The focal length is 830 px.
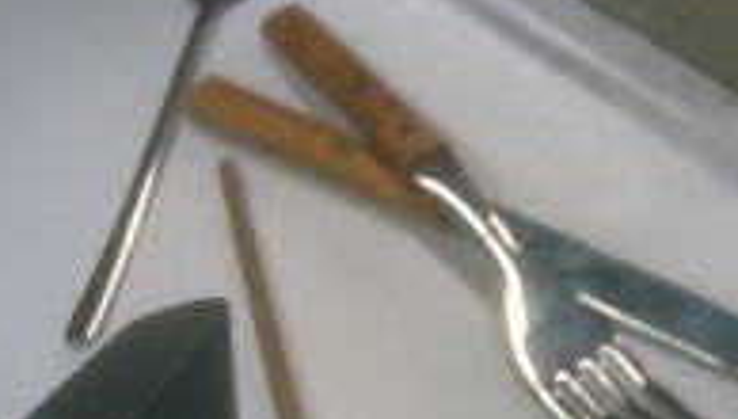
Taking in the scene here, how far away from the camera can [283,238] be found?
0.23 metres

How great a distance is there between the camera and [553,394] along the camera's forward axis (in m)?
0.18

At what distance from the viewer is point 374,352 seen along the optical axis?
0.666 feet

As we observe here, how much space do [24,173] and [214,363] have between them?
208mm

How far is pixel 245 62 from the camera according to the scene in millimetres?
284

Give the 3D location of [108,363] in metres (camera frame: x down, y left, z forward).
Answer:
(0.015, 0.026, 0.083)

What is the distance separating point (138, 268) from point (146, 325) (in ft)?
0.50

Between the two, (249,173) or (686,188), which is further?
(249,173)

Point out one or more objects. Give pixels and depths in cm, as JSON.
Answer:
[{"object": "wooden-handled fork", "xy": [542, 306], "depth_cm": 19.8}, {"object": "knife", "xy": [302, 142], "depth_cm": 23.9}]

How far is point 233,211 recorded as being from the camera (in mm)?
242

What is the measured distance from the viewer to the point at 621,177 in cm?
21.8

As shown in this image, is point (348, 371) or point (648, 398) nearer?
point (648, 398)

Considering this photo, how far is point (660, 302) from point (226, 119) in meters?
0.14

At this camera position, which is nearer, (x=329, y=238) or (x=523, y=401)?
(x=523, y=401)

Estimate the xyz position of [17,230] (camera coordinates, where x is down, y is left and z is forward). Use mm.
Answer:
(7, 105, 260)

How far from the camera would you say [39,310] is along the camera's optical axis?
0.780ft

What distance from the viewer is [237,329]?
0.22m

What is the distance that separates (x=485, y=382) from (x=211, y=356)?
113 millimetres
